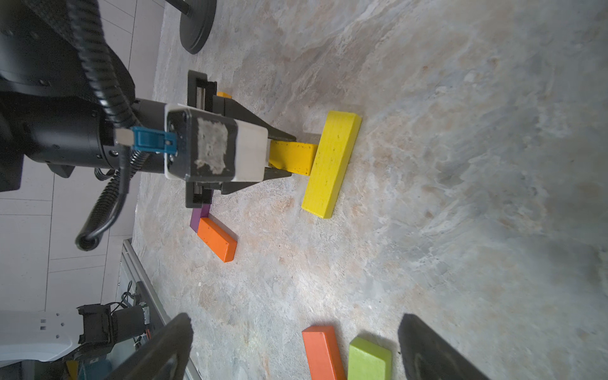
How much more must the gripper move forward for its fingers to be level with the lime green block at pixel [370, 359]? 3.6 cm from the fingertips.
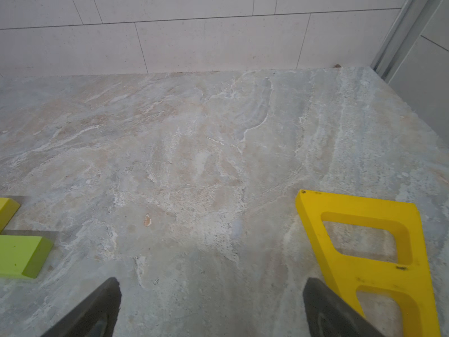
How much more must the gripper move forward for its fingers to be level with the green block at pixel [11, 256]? 5.3 cm from the fingertips.
